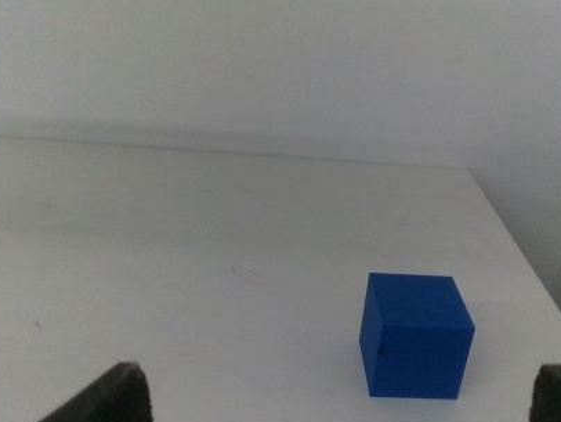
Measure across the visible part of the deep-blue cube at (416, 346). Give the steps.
Real span ≈ 6.8 cm
Endpoints: (414, 397), (419, 275)
Span in pixels = sqrt((419 - 414)^2 + (397 - 275)^2) = 122 px
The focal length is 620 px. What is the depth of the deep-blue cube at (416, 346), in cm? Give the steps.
Depth = focal length * real span / span in pixels = 620 * 6.8 / 122 = 34.6 cm
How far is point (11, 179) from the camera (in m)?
0.549
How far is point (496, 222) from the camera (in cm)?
55.6
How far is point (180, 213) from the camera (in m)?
0.517
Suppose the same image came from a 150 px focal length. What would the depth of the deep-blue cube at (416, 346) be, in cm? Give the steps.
Depth = focal length * real span / span in pixels = 150 * 6.8 / 122 = 8.4 cm
